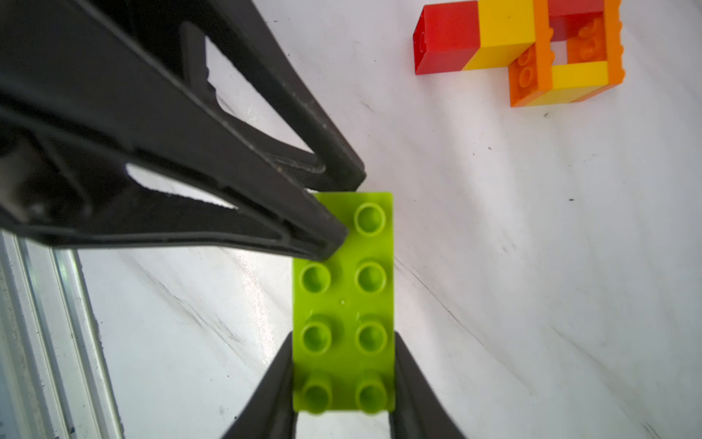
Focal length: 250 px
Q1. Up or down from the gripper's aim in the wrist cam: how far to the green lego brick at (341, 300)? Report lengths in cm. Reply in plain English.
A1. Just 3.1 cm up.

Q2. Give the horizontal offset in the image from the fingertips to the green lego brick at (341, 300). Report lengths in cm. Reply in plain English.
A2. Looks like 0.1 cm left.

